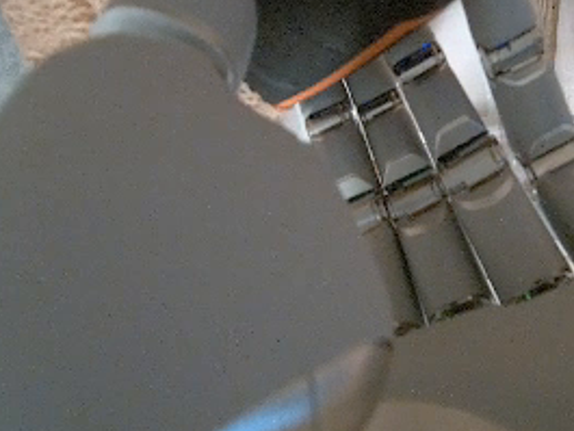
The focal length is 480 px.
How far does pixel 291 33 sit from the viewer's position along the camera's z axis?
0.387ft

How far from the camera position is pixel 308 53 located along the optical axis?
4.73 inches

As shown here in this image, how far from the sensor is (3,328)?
0.052 meters

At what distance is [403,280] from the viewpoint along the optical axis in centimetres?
11.6

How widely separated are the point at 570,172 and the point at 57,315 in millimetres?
104

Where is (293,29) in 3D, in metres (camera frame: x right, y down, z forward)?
(0.002, -0.042, 0.117)

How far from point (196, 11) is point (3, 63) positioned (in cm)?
83.8

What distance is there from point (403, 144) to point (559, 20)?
49.4 centimetres

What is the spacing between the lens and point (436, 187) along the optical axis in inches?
4.62

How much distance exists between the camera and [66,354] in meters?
0.049

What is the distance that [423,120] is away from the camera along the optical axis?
0.399 feet

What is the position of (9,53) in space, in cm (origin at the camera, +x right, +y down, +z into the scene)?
(-39.6, -22.5, 80.7)

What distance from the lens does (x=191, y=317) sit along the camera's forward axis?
0.165ft

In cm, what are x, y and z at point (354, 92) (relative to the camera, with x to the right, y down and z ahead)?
(1.9, -3.2, 13.3)

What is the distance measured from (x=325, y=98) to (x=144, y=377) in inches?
4.09

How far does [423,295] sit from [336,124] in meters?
0.051

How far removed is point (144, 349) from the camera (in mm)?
49
